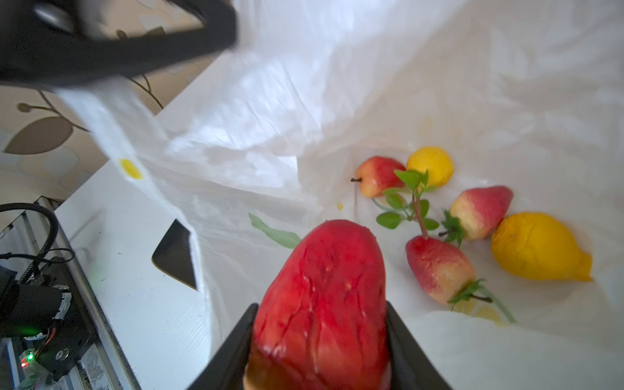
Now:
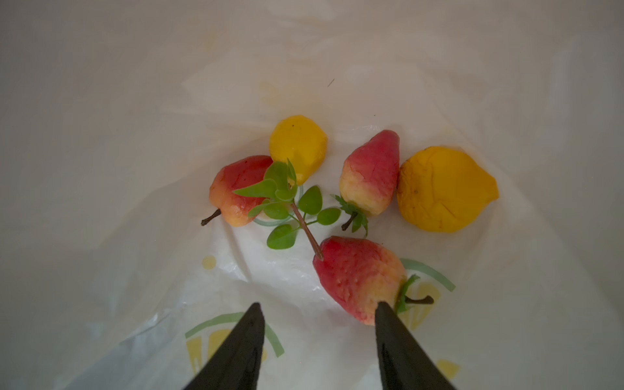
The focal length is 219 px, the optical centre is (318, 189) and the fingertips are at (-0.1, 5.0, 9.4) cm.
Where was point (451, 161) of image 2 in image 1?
[553, 227]
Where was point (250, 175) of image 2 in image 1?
[390, 168]
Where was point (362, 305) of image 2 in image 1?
[436, 274]
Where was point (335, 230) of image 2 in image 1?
[431, 235]
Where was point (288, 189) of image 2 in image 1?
[417, 189]
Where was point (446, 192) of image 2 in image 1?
[538, 244]
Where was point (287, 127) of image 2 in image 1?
[432, 151]
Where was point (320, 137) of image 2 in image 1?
[450, 169]
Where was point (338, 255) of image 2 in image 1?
[428, 244]
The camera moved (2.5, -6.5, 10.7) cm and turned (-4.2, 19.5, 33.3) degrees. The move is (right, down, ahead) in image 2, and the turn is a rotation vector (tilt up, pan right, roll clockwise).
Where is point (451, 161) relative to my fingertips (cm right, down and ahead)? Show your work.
In image 1: (553, 227)
Lens distortion: small, but non-square pixels can throw off triangulation
Estimated depth ≈ 17.1 cm
Right of the camera = (x - centre x) * depth / focal length = (451 - 318) * 17.1 / 219 = 10.4 cm
Down from the camera = (y - centre y) * depth / focal length = (161 - 189) * 17.1 / 219 = -2.2 cm
Offset = (right, down, depth) - fingertips = (10.4, -2.2, 17.1) - (-0.1, 5.0, 9.4) = (10.5, -7.2, 7.7) cm
Would the fingertips close on that exact spot? no
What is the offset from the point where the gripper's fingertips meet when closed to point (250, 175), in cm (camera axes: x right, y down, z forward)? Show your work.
In image 1: (390, 168)
Lens distortion: small
Without the rotation = (390, 168) rotated by (4.2, -19.5, -33.3) degrees = (290, 139)
Shift in x = 290 - 250 = 40 px
Pixels from centre = 290 - 318 = -28 px
Depth = (focal length * move right - pixels from centre * move ahead) / shift = (219 * 2.5 - (-28) * 10.7) / 40 = (547.5 - (-299.6)) / 40 = 847.1 / 40 = 21.2 cm
Right of the camera = (x - centre x) * depth / focal length = (250 - 318) * 21.2 / 219 = -6.6 cm
Down from the camera = (y - centre y) * depth / focal length = (175 - 189) * 21.2 / 219 = -1.4 cm
Offset = (right, down, depth) - fingertips = (-6.6, -1.4, 21.2) - (-0.1, 5.0, 9.4) = (-6.5, -6.4, 11.8) cm
Would the fingertips close on that exact spot? no
